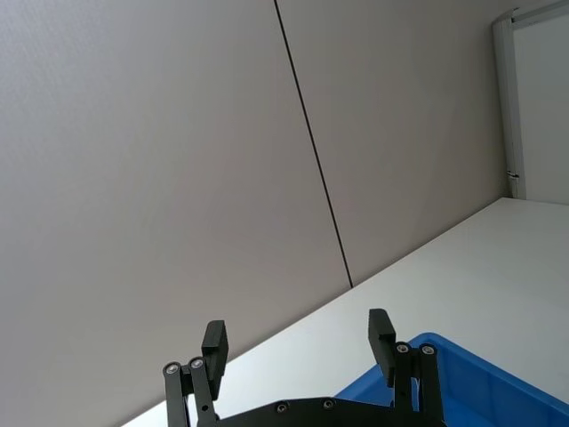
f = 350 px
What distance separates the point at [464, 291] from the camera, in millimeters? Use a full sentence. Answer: The point at [464, 291] appears at a camera distance of 511 millimeters.
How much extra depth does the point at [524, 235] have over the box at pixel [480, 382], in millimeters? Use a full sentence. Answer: From the viewpoint, the point at [524, 235] is farther than the box at pixel [480, 382] by approximately 288 millimeters.
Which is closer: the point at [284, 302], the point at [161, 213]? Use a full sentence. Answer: Between the point at [284, 302] and the point at [161, 213], the one that comes first in depth is the point at [161, 213].
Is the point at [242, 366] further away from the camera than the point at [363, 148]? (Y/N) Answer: N
